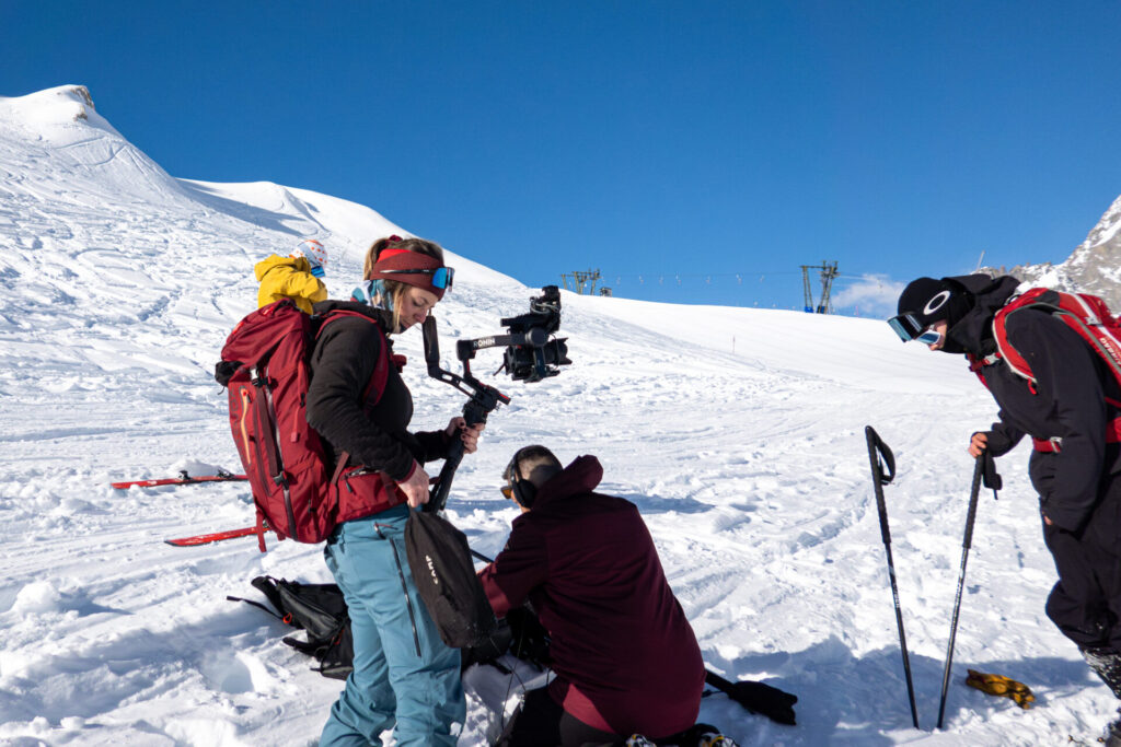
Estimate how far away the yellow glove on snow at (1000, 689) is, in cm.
348.2
